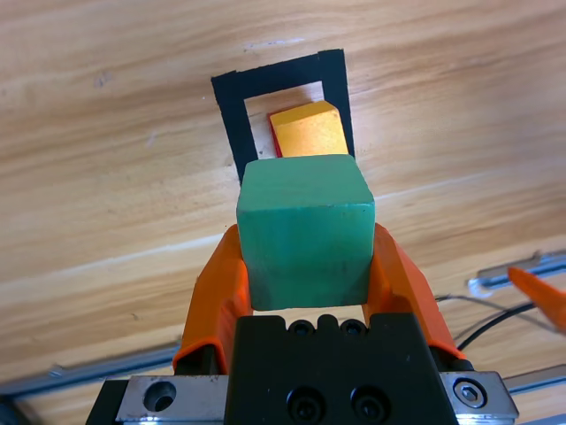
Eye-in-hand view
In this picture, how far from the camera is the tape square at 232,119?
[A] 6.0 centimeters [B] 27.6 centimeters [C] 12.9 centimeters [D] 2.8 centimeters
B
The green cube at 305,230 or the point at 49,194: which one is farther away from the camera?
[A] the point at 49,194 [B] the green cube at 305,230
A
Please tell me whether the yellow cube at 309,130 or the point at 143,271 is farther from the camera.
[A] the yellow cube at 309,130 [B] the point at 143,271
B
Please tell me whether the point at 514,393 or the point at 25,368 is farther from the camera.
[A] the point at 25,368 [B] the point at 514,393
B
